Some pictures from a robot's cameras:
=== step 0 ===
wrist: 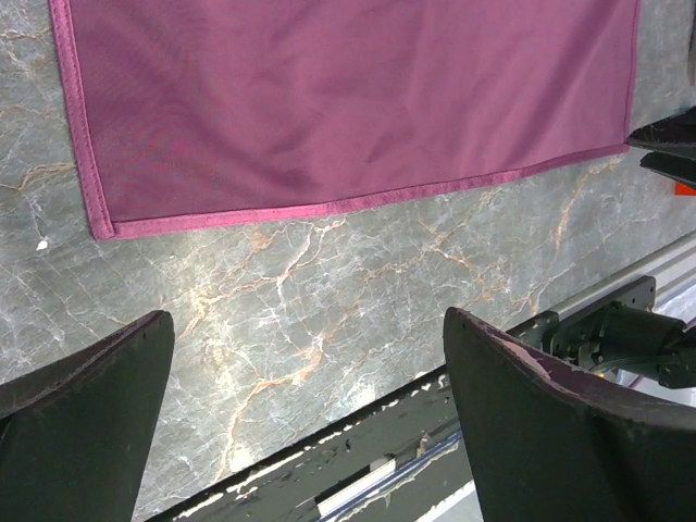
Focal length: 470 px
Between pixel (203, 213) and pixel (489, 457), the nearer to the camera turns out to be pixel (489, 457).
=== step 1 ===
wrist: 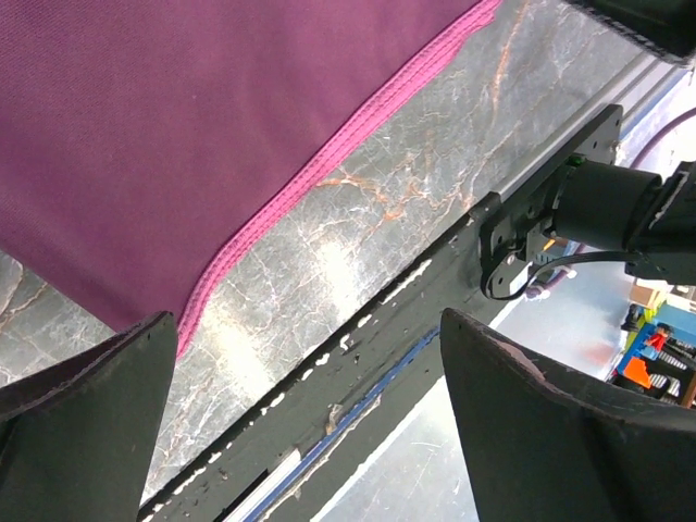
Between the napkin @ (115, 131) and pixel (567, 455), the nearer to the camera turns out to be pixel (567, 455).
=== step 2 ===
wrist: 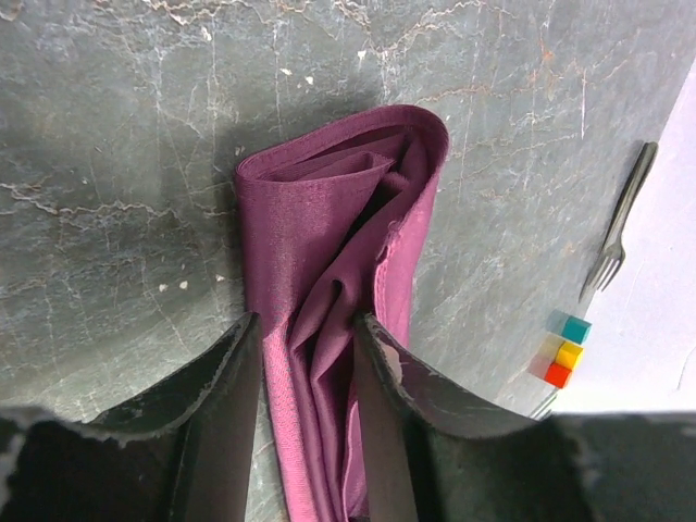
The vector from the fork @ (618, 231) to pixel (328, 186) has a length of 59.8 centimeters.
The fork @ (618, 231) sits 62.9 centimeters from the camera.
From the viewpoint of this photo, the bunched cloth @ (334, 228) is 15.4 centimeters away.
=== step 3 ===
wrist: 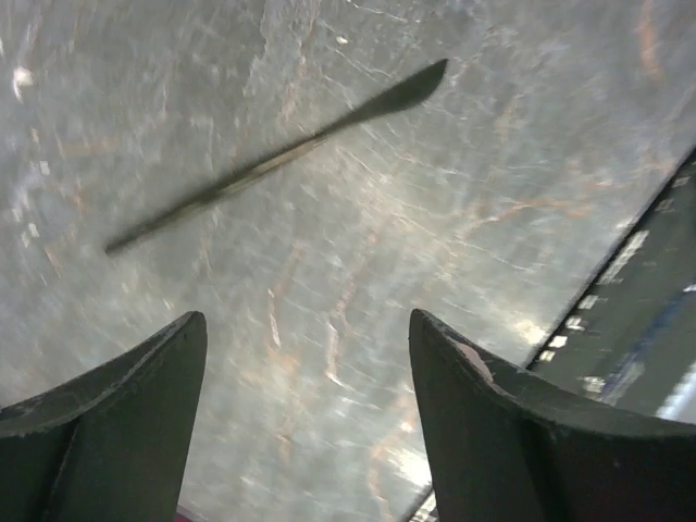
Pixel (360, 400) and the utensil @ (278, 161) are 15.2 centimeters apart.
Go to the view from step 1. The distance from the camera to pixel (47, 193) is 13.3 centimeters.
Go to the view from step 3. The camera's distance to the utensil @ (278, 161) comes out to 25.1 centimeters.
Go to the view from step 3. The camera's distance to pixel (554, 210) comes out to 31.0 centimeters.
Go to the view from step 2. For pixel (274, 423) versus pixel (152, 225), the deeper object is pixel (274, 423).
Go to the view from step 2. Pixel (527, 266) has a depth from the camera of 41.2 centimeters.
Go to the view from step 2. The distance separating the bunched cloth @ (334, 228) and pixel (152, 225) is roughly 5.7 centimeters.
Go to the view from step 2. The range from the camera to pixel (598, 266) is 64.0 centimeters.
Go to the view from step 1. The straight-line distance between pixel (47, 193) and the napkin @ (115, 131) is 2.8 centimeters.
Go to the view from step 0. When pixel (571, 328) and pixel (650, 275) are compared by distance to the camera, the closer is pixel (571, 328).
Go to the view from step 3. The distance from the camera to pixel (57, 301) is 22.8 centimeters.
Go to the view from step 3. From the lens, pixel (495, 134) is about 28.8 centimeters away.
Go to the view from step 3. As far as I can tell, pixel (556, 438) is 6.2 centimeters from the camera.
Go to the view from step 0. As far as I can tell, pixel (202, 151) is 23.2 centimeters from the camera.
